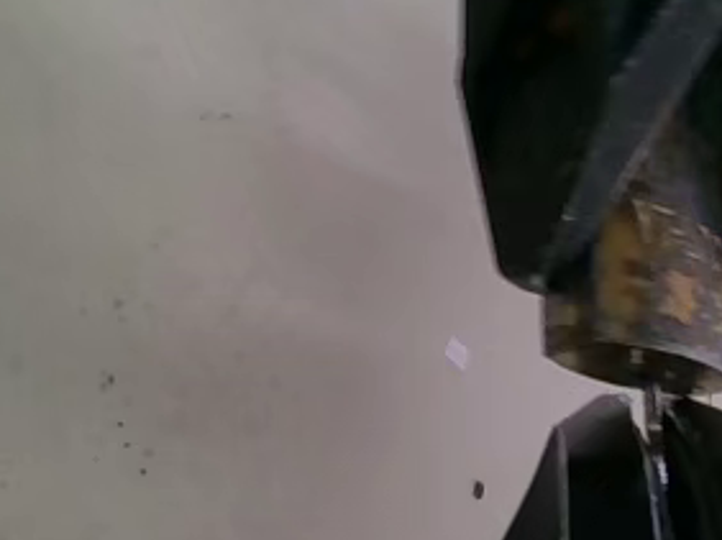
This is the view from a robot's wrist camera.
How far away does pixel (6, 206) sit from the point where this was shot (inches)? I'd estimate 5 inches.
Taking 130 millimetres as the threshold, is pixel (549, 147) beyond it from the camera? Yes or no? No
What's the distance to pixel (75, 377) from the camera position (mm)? Estimated at 135 millimetres.
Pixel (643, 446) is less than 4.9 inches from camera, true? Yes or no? Yes
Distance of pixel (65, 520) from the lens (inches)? About 5 inches from the camera.
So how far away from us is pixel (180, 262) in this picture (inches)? About 6 inches from the camera.
